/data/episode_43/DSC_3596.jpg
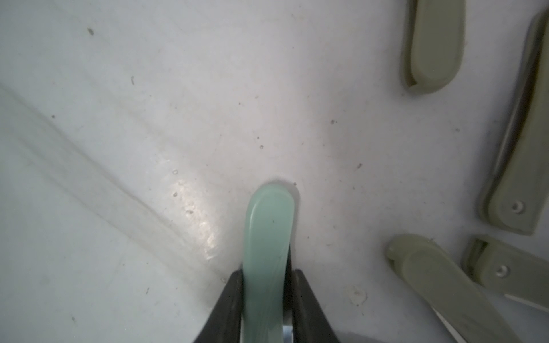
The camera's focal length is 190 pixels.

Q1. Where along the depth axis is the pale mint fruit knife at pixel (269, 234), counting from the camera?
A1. 8.6 cm

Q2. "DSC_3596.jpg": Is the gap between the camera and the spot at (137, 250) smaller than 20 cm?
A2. yes

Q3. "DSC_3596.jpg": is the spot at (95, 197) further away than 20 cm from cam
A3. no

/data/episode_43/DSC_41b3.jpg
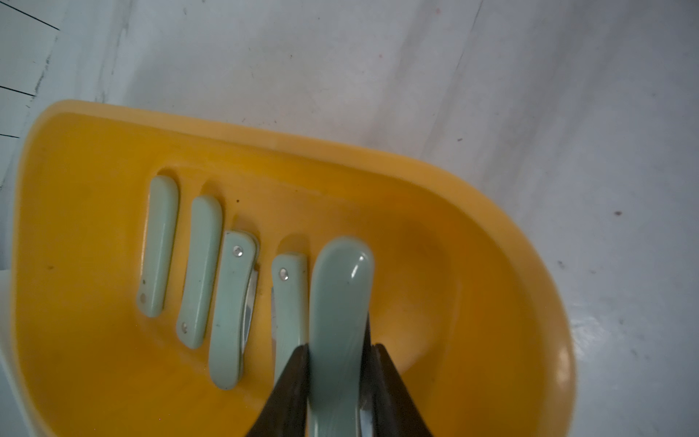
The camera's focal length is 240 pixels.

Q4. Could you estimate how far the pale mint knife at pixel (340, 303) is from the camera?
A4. 8.3 cm

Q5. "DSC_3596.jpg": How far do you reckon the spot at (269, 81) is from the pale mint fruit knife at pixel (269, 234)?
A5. 6.6 cm

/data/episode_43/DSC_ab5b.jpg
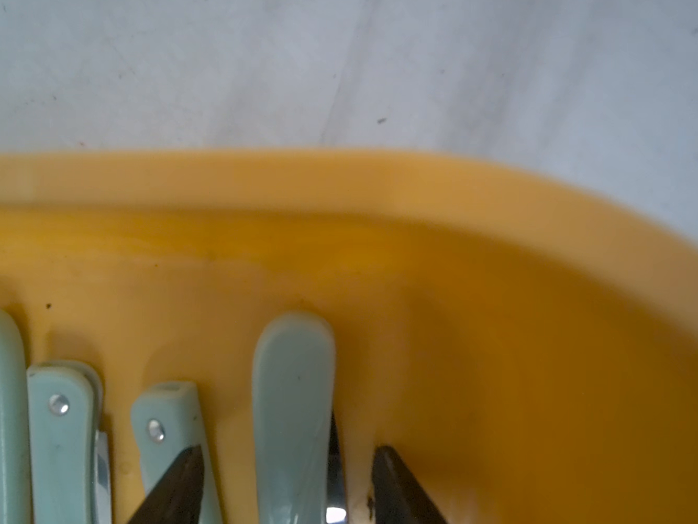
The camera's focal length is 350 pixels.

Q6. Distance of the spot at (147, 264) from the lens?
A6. 9.2 cm

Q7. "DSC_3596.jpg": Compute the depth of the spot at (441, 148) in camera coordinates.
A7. 9.3 cm

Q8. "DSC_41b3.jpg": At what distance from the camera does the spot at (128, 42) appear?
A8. 19.3 cm

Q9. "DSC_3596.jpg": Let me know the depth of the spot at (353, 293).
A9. 9.7 cm

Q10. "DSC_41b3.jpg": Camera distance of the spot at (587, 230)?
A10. 9.7 cm

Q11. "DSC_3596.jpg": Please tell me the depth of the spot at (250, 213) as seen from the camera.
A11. 8.5 cm

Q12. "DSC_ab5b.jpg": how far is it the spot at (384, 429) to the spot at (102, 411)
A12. 8.3 cm

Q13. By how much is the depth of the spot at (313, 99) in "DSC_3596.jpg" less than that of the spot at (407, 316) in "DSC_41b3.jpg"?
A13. 3.2 cm

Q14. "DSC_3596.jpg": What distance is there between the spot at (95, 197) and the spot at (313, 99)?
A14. 11.4 cm

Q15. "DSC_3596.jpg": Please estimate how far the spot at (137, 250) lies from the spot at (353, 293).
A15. 10.9 cm

